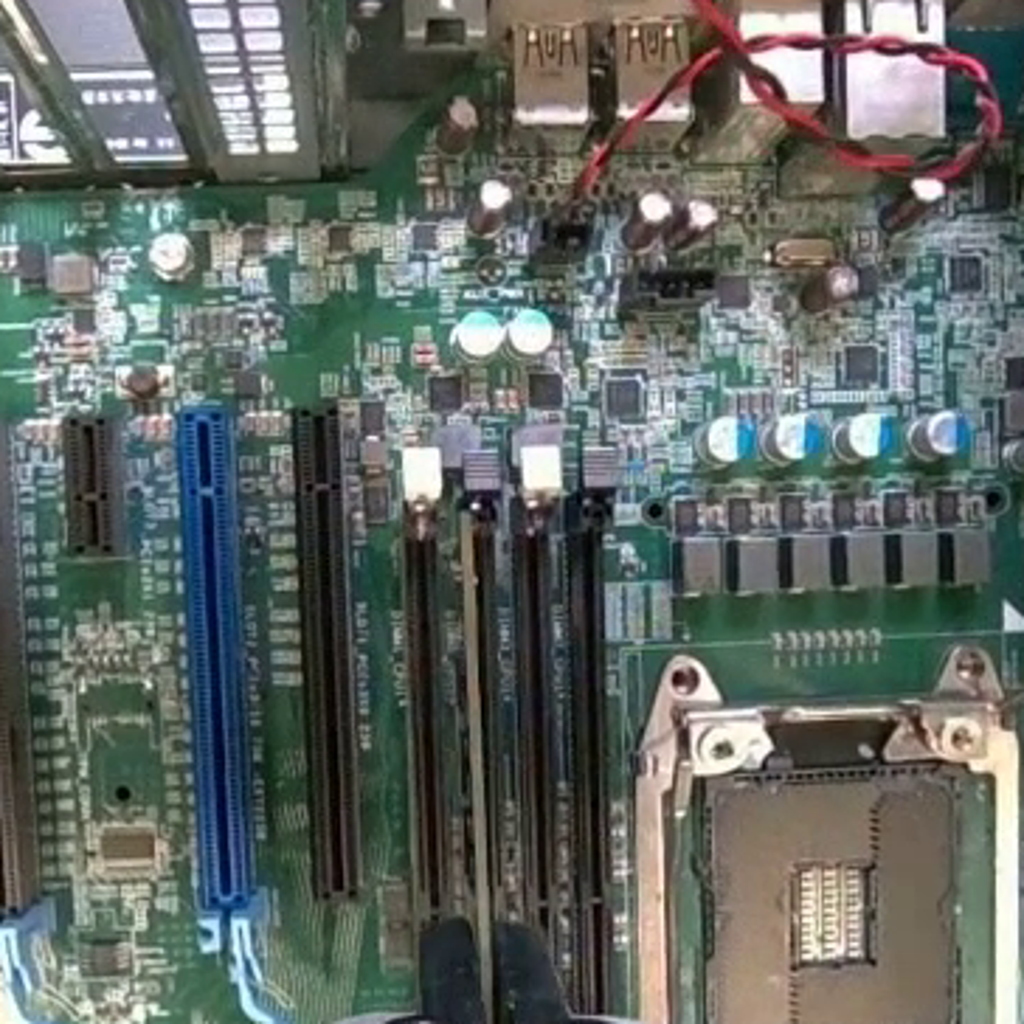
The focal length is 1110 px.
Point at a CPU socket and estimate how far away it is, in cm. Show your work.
Location: (834, 893)
Opposite edges: (635, 889), (1023, 877)
Apparent size = √((1023 − 635)² + (889 − 877)²) = 388 px
Actual size ≈ 7.9 cm
Distance from the camera = focal length × actual size / apparent size = 1110 × 7.9 / 388 = 22.6 cm
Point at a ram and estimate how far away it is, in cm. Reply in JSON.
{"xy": [476, 763], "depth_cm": 20.5}
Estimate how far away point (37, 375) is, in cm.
20.6
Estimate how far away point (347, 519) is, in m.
0.207
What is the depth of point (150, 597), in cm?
21.0
